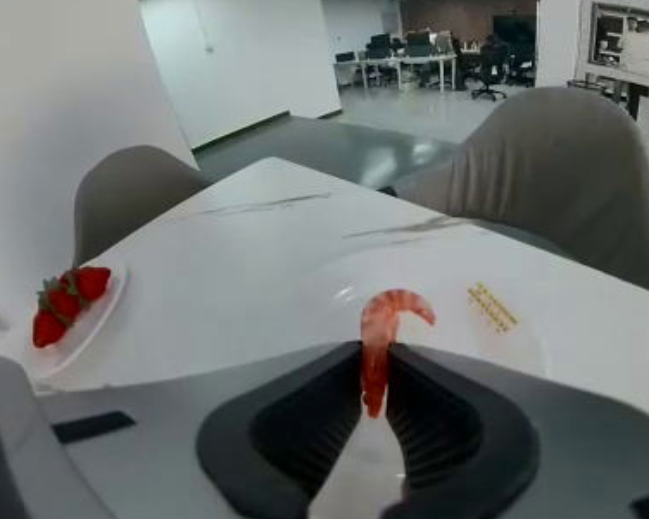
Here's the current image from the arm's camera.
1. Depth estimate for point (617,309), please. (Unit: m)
0.097 m
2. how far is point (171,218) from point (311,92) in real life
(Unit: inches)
170.7 in
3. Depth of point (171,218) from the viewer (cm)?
33.5 cm
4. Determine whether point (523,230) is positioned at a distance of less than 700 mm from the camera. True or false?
True
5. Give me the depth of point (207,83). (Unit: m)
2.982 m
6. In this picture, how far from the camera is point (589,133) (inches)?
8.6 in
